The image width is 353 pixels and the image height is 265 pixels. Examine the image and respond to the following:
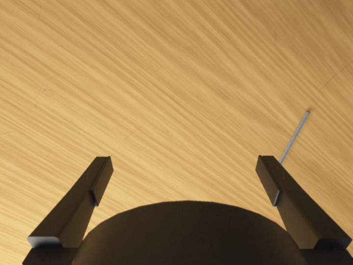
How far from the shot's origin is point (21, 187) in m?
0.236

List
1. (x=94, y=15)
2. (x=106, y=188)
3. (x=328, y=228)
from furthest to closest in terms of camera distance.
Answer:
(x=106, y=188)
(x=94, y=15)
(x=328, y=228)

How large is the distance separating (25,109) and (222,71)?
0.188 m

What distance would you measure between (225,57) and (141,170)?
0.142 metres

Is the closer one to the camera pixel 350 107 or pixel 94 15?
pixel 94 15

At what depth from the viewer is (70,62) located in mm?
169

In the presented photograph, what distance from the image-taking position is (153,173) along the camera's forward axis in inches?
8.73

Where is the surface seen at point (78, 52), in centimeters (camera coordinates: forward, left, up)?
(16.4, 8.2, 6.7)

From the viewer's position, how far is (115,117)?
0.191 m

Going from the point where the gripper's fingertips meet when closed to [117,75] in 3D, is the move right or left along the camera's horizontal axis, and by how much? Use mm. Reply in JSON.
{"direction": "left", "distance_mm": 56}

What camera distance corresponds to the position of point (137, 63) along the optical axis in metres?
0.167

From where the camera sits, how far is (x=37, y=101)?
18.6cm

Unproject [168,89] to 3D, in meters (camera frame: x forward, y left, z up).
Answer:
(0.177, 0.007, 0.038)

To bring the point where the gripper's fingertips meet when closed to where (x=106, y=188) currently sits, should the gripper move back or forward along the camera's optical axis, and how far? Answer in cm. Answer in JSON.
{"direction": "forward", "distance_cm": 11.8}

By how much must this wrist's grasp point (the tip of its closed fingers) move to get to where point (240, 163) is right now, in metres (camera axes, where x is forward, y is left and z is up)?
(0.096, -0.064, -0.015)

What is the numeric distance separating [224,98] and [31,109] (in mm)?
183

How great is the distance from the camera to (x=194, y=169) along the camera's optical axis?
0.217m

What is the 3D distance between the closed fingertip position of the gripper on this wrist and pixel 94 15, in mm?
132

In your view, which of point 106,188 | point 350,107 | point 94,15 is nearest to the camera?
point 94,15

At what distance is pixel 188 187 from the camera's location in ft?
0.754

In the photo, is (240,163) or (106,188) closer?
(240,163)

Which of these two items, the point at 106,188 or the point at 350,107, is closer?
the point at 350,107

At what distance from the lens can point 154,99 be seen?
0.182 m

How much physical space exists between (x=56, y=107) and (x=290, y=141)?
0.229 meters

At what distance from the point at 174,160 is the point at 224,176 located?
0.059 meters

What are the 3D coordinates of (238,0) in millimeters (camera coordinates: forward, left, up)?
(145, -45, 97)

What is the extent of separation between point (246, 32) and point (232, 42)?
0.040ft
